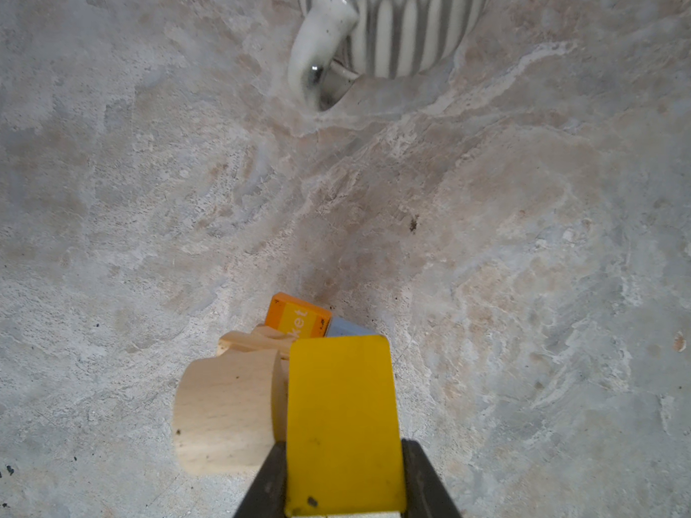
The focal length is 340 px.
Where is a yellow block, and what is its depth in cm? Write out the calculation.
Position in the image: (343, 402)
Edges: (287, 428), (398, 423)
Size in pixels = √((398 − 287)² + (428 − 423)²) = 111 px
Real size ≈ 2.9 cm
Distance = focal length × real size ÷ size in pixels = 340 × 2.9 ÷ 111 = 8.9 cm
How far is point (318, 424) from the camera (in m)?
0.089
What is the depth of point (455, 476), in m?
0.222
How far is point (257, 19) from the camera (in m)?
0.203
